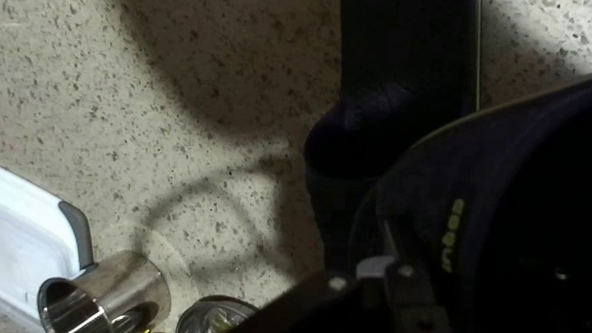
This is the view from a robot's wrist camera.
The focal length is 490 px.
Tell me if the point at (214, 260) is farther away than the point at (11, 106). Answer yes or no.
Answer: no
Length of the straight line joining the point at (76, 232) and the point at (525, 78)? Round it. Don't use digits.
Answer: forty-eight centimetres
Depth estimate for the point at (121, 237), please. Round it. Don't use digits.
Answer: fifty-four centimetres
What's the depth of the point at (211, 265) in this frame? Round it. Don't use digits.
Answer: forty-eight centimetres
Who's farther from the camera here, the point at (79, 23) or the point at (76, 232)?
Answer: the point at (76, 232)
